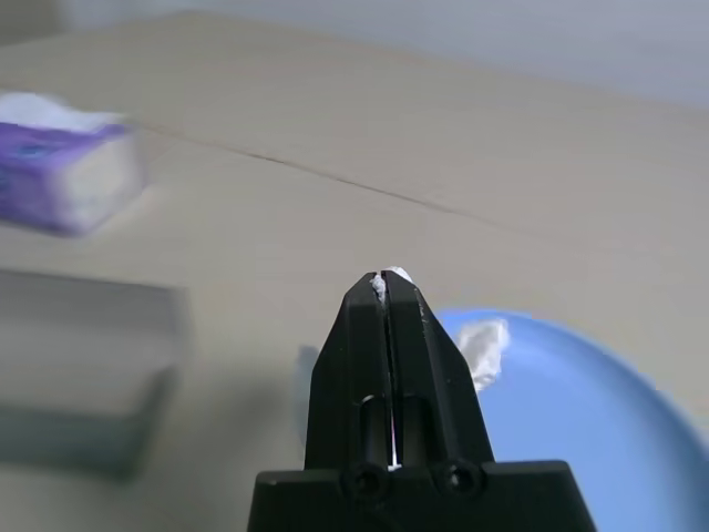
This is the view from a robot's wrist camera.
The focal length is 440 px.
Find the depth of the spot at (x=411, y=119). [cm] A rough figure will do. About 63 centimetres
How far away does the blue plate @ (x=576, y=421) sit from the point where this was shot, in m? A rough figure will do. About 0.25 metres
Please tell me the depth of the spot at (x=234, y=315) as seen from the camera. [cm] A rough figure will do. About 31 centimetres
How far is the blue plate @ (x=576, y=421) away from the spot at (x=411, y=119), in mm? About 488 millimetres
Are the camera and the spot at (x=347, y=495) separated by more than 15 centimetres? No
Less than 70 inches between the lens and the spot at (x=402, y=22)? Yes
